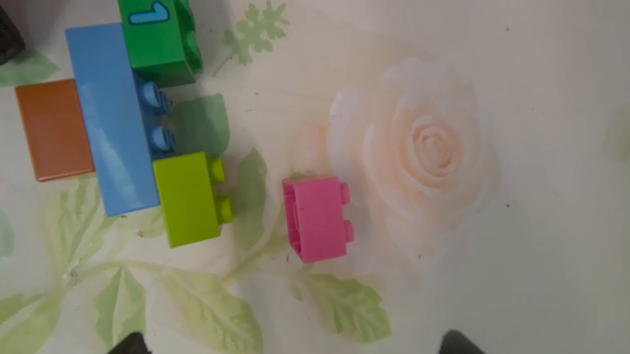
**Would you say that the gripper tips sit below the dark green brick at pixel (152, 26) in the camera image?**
Yes.

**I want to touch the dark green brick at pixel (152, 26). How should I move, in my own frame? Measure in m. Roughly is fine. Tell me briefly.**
Go 0.05 m left, 0.08 m up and 0.06 m forward.

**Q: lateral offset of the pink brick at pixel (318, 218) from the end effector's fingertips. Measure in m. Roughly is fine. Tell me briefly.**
Just about 0.01 m right.

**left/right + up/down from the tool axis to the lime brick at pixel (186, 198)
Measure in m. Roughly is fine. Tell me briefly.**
0.04 m left and 0.03 m up.

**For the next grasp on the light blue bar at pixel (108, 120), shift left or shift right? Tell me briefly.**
That's left.

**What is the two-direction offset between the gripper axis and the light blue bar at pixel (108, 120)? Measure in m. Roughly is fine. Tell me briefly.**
Move 0.07 m left and 0.05 m up.

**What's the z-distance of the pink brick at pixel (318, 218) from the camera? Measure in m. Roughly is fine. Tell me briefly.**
Maybe 0.13 m.

